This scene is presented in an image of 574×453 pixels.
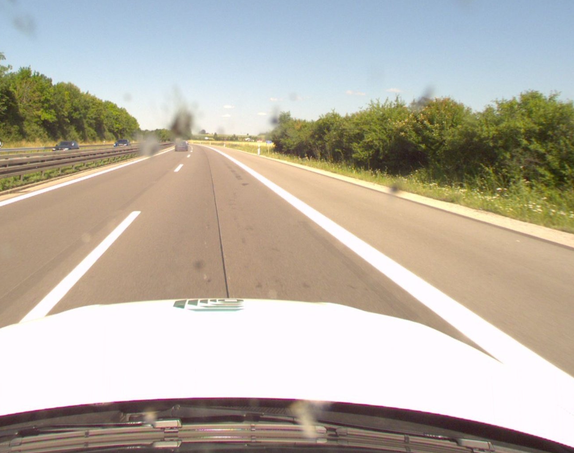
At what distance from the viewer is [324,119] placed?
1175 inches

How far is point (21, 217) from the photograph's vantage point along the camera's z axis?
796cm

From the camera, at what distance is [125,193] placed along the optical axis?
1182 cm

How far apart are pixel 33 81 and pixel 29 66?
10.8 ft

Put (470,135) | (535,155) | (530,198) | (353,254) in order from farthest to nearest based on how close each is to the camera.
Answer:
(470,135) > (535,155) > (530,198) > (353,254)

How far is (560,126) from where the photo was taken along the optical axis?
12.5 metres

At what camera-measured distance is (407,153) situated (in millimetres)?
19554

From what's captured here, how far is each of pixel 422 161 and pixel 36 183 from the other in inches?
606

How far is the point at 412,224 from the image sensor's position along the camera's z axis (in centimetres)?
815

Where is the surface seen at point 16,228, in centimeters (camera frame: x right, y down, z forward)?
(-473, 11, 697)

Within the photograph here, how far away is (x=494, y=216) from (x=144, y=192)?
8625 millimetres

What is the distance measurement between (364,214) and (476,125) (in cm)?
710

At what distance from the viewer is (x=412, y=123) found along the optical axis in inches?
701

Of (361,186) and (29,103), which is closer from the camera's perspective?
(361,186)

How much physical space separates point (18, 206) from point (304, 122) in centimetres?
3064

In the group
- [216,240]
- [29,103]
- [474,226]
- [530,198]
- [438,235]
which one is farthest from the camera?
[29,103]

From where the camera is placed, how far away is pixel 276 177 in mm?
17082

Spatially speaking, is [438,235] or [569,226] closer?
[438,235]

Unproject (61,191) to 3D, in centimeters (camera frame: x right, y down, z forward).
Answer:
(-687, -94, 1222)

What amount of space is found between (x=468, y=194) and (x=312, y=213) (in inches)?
259

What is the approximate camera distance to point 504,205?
1047 centimetres

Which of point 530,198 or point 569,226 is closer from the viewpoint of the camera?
point 569,226

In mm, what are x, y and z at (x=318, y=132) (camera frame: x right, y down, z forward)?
(2124, -6662, 31379)
